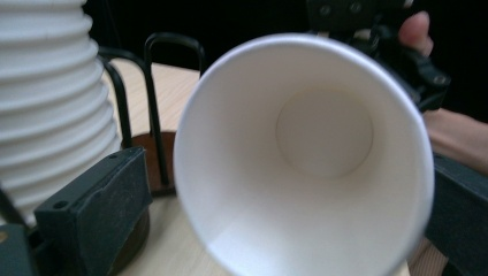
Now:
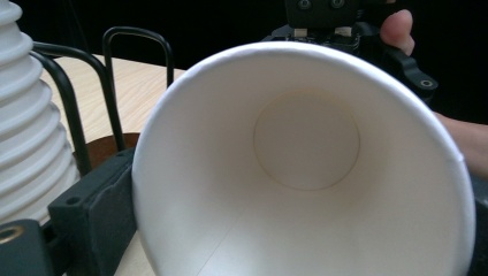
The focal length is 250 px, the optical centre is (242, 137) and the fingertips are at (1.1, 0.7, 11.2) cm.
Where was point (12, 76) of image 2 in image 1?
[81, 75]
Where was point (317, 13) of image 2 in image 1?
[337, 16]
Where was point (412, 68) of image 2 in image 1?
[426, 66]
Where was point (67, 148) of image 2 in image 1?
[117, 138]
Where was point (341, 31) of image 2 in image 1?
[360, 33]
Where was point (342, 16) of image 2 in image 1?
[361, 18]
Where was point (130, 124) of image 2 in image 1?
[166, 122]
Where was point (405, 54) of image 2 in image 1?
[422, 54]
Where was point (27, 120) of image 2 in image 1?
[88, 113]
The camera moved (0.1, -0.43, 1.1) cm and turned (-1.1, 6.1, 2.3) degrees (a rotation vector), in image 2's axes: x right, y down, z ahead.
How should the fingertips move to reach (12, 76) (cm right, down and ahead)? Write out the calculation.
Same point in image 1: (81, 75)
Lens distortion: small
Without the rotation = (81, 75) rotated by (1.1, -6.1, -2.3) degrees = (37, 72)
Parallax in x = 37 - 12 = 25 px
Pixels from centre = 37 - 242 = -205 px
Depth = (focal length × move right - pixels from centre × move ahead) / parallax = (250 × 0.1 - (-205) × 1.1) / 25 = (25 - (-225.5)) / 25 = 250.5 / 25 = 10.0 cm
Right of the camera = (x - centre x) × depth / focal length = (12 - 242) × 10.0 / 250 = -9.2 cm
Down from the camera = (y - centre y) × depth / focal length = (76 - 137) × 10.0 / 250 = -2.4 cm
From the fingertips = (right, down, depth) - fingertips = (-9.2, -2.4, 10.0) - (1.1, 0.7, 11.2) = (-10.3, -3.1, -1.2) cm
If I closed now, would that point be between the fingertips? no
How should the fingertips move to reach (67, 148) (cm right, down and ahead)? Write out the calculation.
Same point in image 1: (117, 138)
Lens distortion: small
Without the rotation = (117, 138) rotated by (1.1, -6.1, -2.3) degrees = (82, 139)
Parallax in x = 82 - 67 = 15 px
Pixels from centre = 82 - 242 = -160 px
Depth = (focal length × move right - pixels from centre × move ahead) / parallax = (250 × 0.1 - (-160) × 1.1) / 15 = (25 - (-176)) / 15 = 201 / 15 = 13.4 cm
Right of the camera = (x - centre x) × depth / focal length = (67 - 242) × 13.4 / 250 = -9.4 cm
Down from the camera = (y - centre y) × depth / focal length = (148 - 137) × 13.4 / 250 = 0.6 cm
From the fingertips = (right, down, depth) - fingertips = (-9.4, 0.6, 13.4) - (1.1, 0.7, 11.2) = (-10.5, -0.1, 2.2) cm
If I closed now, would that point be between the fingertips? no
